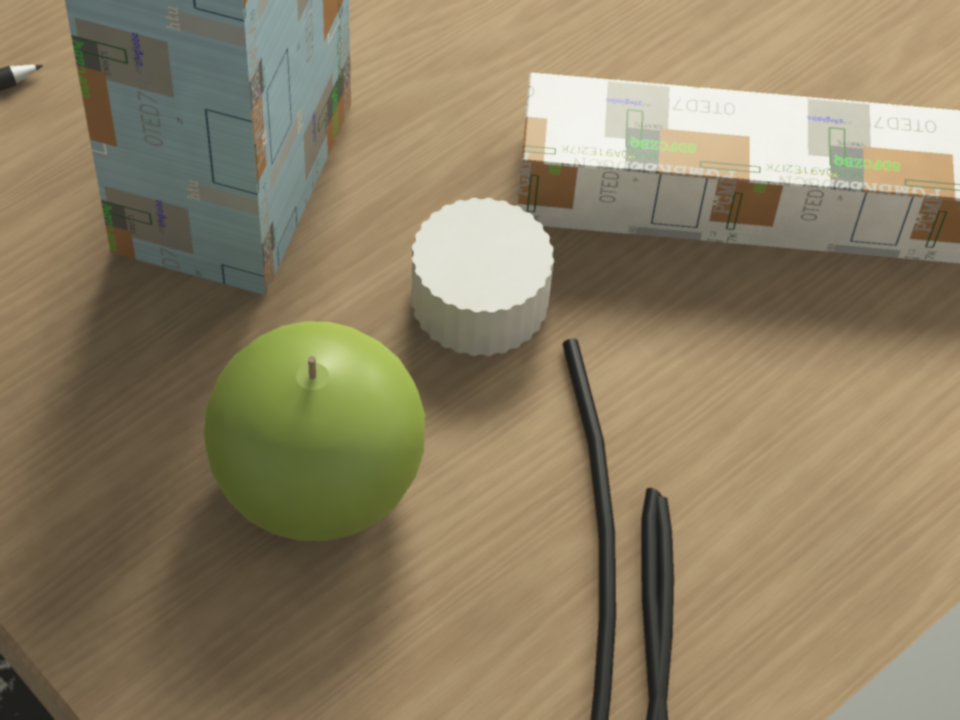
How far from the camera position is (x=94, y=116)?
2.346ft

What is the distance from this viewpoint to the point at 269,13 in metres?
0.676

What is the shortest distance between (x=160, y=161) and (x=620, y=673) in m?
0.237

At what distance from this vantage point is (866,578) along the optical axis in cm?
72.1

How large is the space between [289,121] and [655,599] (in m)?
0.212

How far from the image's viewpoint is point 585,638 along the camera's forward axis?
0.704 m

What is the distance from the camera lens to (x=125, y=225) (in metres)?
0.765

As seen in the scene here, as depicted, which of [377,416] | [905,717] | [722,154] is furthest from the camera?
[722,154]

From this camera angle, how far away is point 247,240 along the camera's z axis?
0.749 m

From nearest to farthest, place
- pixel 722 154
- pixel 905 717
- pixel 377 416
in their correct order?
pixel 905 717 < pixel 377 416 < pixel 722 154

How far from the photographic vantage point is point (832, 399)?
2.496 ft

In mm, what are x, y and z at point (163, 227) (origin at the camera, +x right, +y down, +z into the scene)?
(-116, -48, 758)

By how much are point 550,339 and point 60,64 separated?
0.763ft

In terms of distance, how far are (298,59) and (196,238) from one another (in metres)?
0.079

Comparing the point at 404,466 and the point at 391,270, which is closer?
the point at 404,466

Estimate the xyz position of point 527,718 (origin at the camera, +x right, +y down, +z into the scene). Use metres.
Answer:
(0.016, 0.118, 0.687)

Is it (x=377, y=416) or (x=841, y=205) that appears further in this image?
(x=841, y=205)

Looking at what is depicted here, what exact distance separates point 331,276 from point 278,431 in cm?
12.5

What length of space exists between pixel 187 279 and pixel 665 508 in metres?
0.200

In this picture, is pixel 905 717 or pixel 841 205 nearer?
pixel 905 717

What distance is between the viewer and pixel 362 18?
0.854 meters

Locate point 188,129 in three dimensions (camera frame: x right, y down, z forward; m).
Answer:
(-0.099, -0.078, 0.705)

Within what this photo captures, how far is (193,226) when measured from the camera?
75.2 cm
